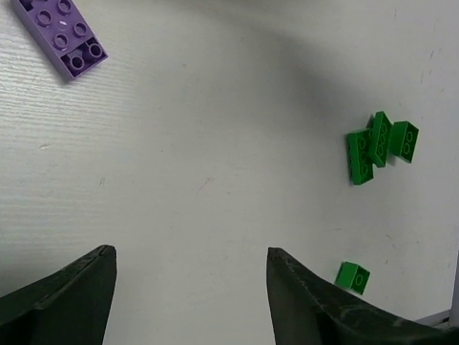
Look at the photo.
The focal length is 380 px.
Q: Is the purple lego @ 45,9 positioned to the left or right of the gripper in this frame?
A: It's left for the purple lego @ 45,9.
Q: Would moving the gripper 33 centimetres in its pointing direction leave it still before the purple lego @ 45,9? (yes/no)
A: no
